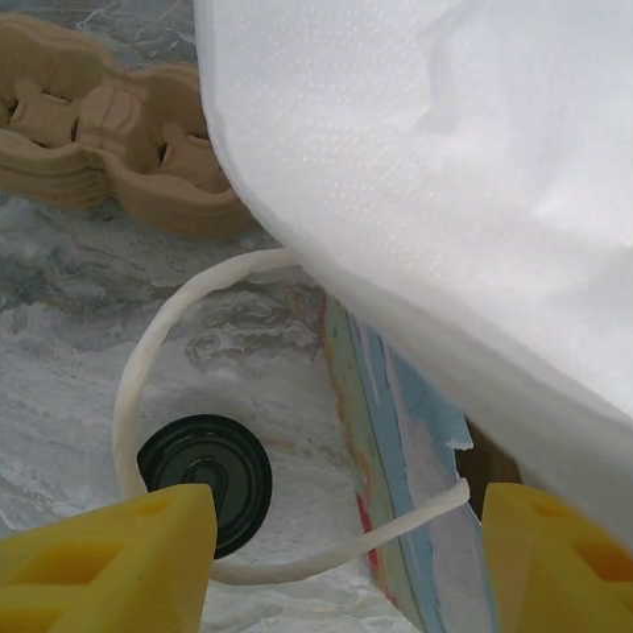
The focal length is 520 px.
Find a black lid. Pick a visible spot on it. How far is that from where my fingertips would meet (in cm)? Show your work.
Where the fingertips would meet: pixel (348, 511), depth ≈ 9.3 cm
Black lid: pixel (201, 449), depth ≈ 34.3 cm
Ahead = object depth − fingertip depth = 34.3 − 9.3 = 25.0 cm
Right of the fingertips ≈ -9.4 cm
Down from the fingertips ≈ 5.2 cm
Distance = √(ahead² + right² + down²) = √(25.0² + (-9.4)² + 5.2²) = 27.2 cm
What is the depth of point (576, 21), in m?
0.10
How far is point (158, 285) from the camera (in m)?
0.42
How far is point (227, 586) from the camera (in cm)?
35.7
